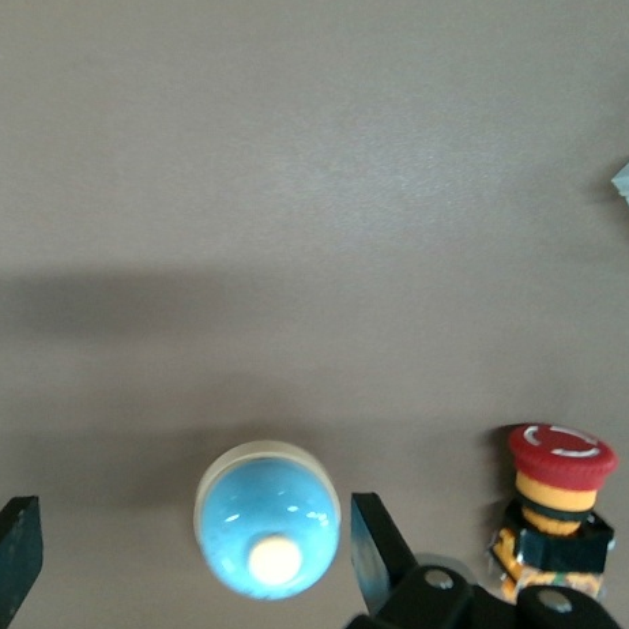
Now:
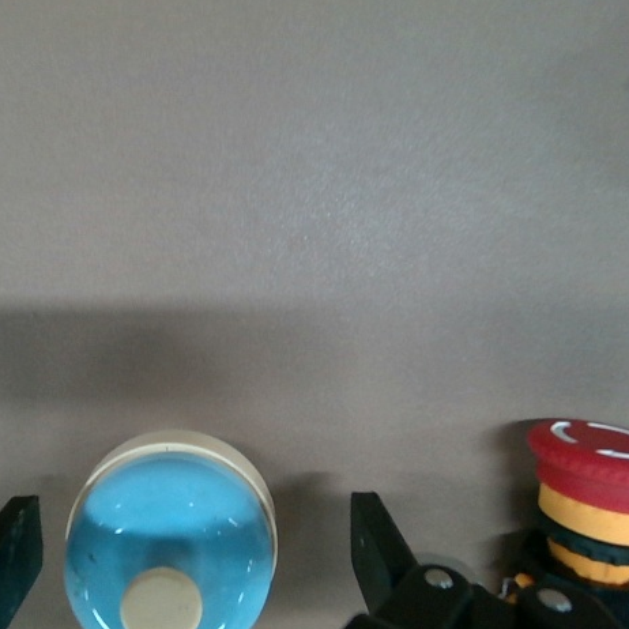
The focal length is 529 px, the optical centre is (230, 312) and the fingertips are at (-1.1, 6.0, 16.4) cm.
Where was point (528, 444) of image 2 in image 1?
[509, 444]
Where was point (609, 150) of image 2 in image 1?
[568, 236]
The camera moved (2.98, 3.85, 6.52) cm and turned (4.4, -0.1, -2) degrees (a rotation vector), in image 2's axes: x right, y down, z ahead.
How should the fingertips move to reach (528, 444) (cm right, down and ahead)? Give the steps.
Match in image 1: (509, 444)
Lens distortion: small
Corrected for the turn = (509, 444) rotated by (-4.4, 0.1, 2) degrees = (511, 498)
Parallax in y = 498 - 444 = 54 px
Pixels from centre = 498 - 312 = 186 px
Depth = (focal length * move down - pixels from centre * move ahead) / parallax = (529 * 3.85 - 186 * 6.52) / 54 = (2036.65 - 1212.72) / 54 = 823.93 / 54 = 15.3 cm
Right of the camera = (x - centre x) * depth / focal length = (528 - 230) * 15.3 / 529 = 8.6 cm
Down from the camera = (y - centre y) * depth / focal length = (444 - 312) * 15.3 / 529 = 3.8 cm
From the fingertips = (right, down, depth) - fingertips = (8.6, 3.8, 15.3) - (-1.1, 6.0, 16.4) = (9.7, -2.2, -1.1) cm
Would closing now pinch that exact spot? no
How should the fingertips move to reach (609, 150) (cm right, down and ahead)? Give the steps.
Match in image 1: (568, 236)
Lens distortion: small
Corrected for the turn = (568, 236) rotated by (-4.4, 0.1, 2) degrees = (569, 289)
Parallax in y = 289 - 150 = 139 px
Pixels from centre = 289 - 312 = -23 px
Depth = (focal length * move down - pixels from centre * move ahead) / parallax = (529 * 3.85 - (-23) * 6.52) / 139 = (2036.65 - (-149.96)) / 139 = 2186.61 / 139 = 15.7 cm
Right of the camera ~ 11.4 cm
Down from the camera ~ -4.9 cm
From the fingertips = (right, down, depth) - fingertips = (11.4, -4.9, 15.7) - (-1.1, 6.0, 16.4) = (12.5, -10.9, -0.7) cm
Would closing now pinch that exact spot? no
